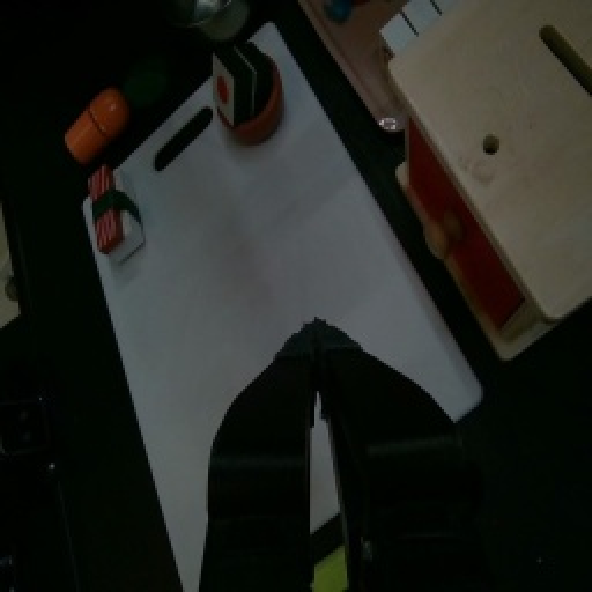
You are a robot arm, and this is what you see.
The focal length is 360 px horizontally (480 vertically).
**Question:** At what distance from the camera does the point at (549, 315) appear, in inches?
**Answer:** roughly 6.4 in

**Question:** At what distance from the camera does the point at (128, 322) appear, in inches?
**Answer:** roughly 14.5 in

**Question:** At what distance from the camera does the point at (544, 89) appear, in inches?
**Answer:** roughly 7.2 in

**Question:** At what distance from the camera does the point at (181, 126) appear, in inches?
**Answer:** roughly 15.6 in

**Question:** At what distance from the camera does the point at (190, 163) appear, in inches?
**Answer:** roughly 15.4 in

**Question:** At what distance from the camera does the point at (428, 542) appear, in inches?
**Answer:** roughly 2.6 in

